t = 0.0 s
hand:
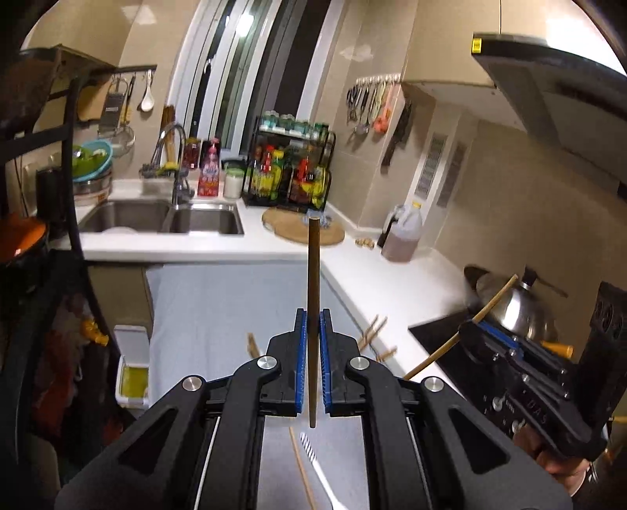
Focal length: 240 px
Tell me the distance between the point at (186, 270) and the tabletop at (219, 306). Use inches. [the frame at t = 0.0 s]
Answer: About 7.0 in.
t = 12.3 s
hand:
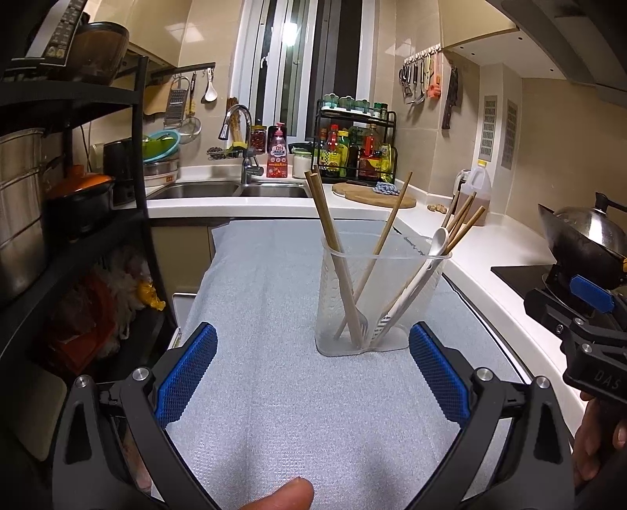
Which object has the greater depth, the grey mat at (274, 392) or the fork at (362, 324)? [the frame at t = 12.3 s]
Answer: The fork.
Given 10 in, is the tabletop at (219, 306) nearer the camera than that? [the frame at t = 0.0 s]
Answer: No.
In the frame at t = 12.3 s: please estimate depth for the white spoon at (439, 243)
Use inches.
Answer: About 10.0 in.
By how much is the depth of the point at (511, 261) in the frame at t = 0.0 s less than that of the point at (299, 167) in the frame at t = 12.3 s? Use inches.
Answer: 18.7 in.
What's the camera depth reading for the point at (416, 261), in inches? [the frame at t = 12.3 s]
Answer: About 9.8 in.
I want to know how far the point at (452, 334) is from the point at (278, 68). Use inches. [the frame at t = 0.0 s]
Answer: About 55.6 in.
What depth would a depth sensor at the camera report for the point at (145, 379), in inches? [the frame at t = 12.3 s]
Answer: About 2.4 in.
